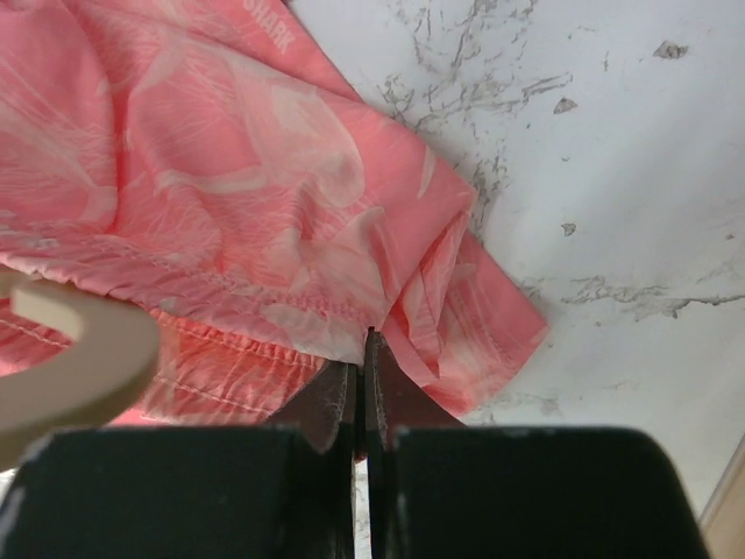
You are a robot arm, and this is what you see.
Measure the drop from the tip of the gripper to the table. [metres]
0.055 m
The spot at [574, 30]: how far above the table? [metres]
0.000 m
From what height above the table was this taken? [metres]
0.195 m
